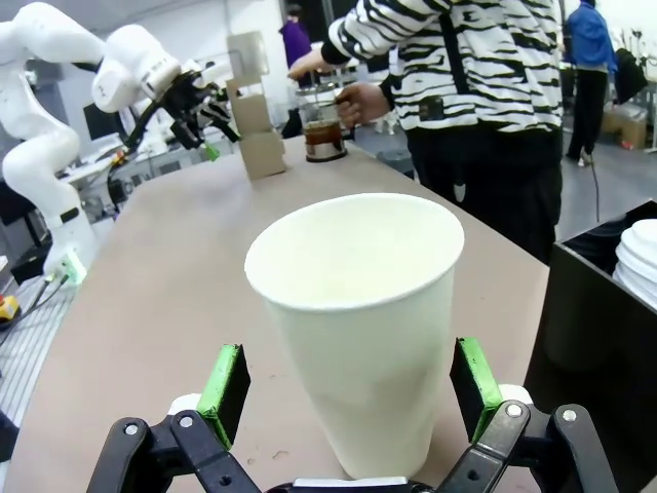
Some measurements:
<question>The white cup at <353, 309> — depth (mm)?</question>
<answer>114 mm.</answer>
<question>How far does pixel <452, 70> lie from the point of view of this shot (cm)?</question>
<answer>51.7 cm.</answer>
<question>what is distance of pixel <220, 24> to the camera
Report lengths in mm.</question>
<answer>5412 mm.</answer>
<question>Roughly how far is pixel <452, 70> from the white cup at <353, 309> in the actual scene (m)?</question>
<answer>0.538 m.</answer>
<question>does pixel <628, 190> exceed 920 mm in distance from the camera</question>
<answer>Yes.</answer>
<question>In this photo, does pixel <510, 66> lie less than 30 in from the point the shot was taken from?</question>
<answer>Yes.</answer>
